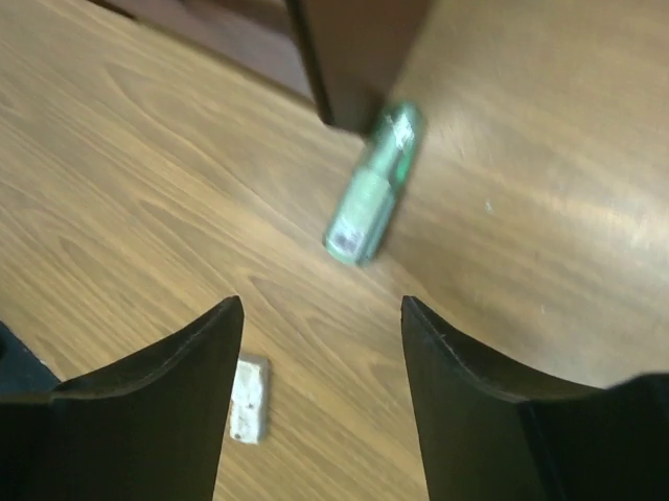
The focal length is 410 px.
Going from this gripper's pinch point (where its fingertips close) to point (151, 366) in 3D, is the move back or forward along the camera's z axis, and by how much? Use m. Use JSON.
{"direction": "back", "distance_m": 0.064}

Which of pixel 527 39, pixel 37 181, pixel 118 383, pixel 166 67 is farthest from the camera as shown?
pixel 37 181

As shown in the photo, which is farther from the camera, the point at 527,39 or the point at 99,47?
the point at 99,47

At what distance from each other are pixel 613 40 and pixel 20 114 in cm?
39.4

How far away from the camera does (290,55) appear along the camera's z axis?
178 millimetres

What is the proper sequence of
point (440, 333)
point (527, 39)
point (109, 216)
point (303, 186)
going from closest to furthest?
point (440, 333)
point (527, 39)
point (303, 186)
point (109, 216)

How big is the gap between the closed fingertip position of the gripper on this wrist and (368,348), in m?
0.090

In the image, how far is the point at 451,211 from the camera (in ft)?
0.669

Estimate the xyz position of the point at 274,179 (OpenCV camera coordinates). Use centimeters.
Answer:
(-3.7, -4.3, 23.9)

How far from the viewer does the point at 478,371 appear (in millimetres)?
81

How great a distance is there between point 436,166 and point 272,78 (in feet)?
0.290

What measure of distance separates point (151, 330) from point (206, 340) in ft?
0.702

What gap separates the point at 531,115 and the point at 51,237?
0.347m

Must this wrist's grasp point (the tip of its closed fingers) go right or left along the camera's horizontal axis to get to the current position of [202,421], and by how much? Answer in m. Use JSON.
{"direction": "left", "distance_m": 0.028}

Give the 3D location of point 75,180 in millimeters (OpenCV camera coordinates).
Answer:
(-195, -54, 303)

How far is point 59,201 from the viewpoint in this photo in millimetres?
313

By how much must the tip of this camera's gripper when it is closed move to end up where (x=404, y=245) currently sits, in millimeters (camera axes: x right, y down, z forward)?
(41, -23, 66)

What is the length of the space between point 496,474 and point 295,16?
0.124 meters

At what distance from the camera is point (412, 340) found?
125 millimetres

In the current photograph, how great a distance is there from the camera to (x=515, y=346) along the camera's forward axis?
0.200 metres

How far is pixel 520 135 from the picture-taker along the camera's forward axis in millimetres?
188

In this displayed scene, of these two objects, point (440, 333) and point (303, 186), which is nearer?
point (440, 333)

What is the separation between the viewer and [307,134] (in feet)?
0.748

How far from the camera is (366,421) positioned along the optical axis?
0.773 ft

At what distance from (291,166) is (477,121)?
102 mm

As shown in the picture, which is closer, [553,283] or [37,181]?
[553,283]

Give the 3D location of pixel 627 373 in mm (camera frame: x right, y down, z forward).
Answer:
(131, 54, 183)
